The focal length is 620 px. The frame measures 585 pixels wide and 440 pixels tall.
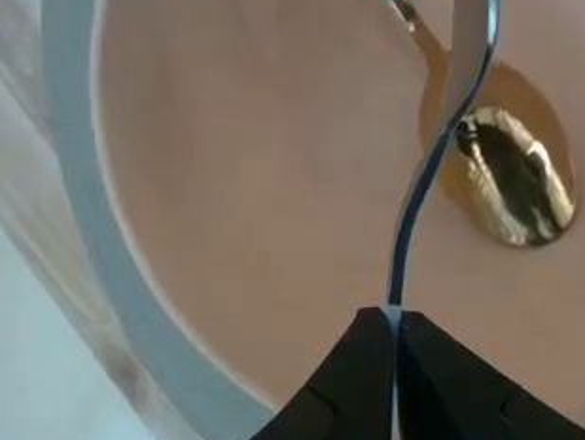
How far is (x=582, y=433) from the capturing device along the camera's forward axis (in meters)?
0.06

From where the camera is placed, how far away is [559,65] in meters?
0.21

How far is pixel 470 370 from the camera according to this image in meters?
0.08

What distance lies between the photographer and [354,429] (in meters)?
0.06

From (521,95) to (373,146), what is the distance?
5.6 cm

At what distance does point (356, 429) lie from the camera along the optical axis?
63 millimetres

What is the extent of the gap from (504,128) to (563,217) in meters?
0.04

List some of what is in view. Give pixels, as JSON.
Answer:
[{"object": "silver fork", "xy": [457, 0]}, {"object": "gold spoon", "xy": [514, 173]}]

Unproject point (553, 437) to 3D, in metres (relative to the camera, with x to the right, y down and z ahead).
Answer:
(0.027, 0.022, 0.060)

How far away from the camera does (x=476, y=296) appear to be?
0.694ft

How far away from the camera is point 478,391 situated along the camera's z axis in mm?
71

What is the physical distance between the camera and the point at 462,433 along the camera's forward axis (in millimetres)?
63

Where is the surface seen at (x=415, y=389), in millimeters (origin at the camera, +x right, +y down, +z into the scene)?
(17, 23, 82)
